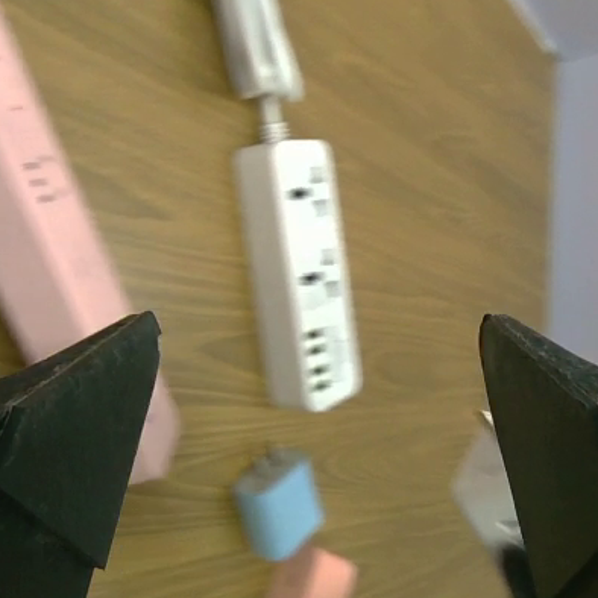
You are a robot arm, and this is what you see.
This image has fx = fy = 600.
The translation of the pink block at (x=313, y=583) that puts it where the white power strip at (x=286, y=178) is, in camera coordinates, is 1.5 centimeters to the left, 23.0 centimeters up and 0.6 centimeters back.
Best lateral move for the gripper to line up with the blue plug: left.
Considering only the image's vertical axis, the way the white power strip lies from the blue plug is up.
